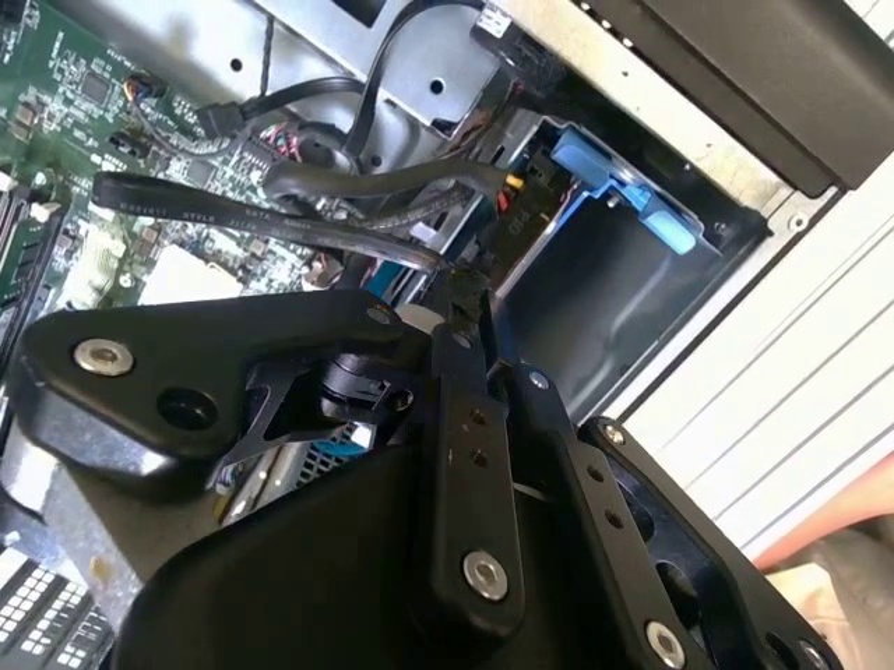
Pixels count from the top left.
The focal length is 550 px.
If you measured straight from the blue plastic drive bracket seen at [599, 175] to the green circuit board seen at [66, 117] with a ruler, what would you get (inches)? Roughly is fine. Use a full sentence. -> Between the blue plastic drive bracket seen at [599, 175] and the green circuit board seen at [66, 117], the distance is 11 inches.
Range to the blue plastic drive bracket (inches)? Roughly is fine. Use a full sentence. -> The estimated depth of the blue plastic drive bracket from the camera is 6 inches.
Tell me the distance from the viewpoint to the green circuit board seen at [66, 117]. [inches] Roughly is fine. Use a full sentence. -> The scene depth at the green circuit board seen at [66, 117] is 11 inches.
